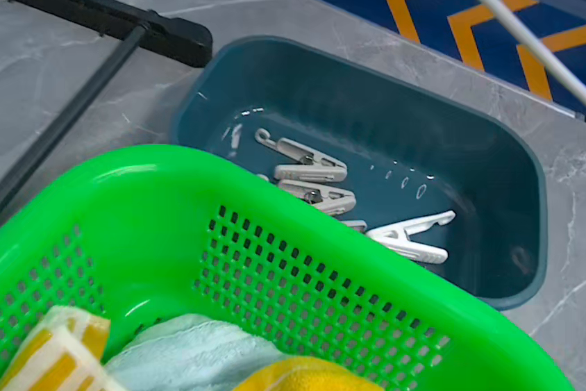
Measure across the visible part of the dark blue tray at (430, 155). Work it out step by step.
Actual size ≈ 25.3 cm
Edge pixels: (208, 65), (546, 239)
Size in pixels = sqrt((546 - 208)^2 + (239 - 65)^2) = 380 px
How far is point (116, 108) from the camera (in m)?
0.404
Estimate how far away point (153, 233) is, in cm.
26.6
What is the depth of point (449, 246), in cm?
35.8
